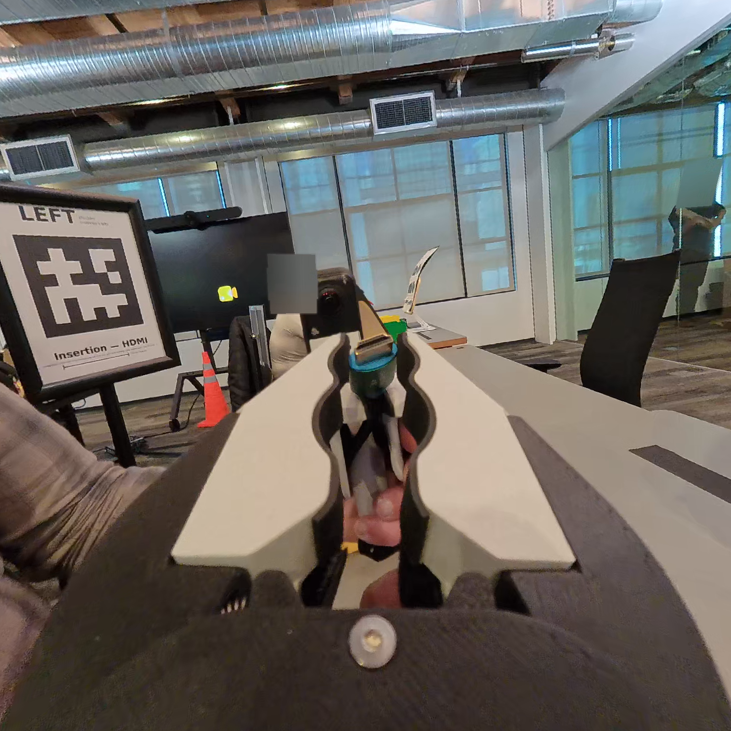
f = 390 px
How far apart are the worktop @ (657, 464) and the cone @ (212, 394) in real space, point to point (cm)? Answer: 362.8 centimetres
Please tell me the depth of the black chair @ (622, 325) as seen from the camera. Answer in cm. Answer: 122.0 centimetres
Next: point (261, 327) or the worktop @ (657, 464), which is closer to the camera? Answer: the worktop @ (657, 464)
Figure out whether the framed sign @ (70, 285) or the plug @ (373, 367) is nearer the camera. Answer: the plug
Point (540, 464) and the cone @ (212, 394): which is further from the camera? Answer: the cone @ (212, 394)
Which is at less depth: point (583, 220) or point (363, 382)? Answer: point (363, 382)
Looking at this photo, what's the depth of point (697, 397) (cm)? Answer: 257.9 centimetres
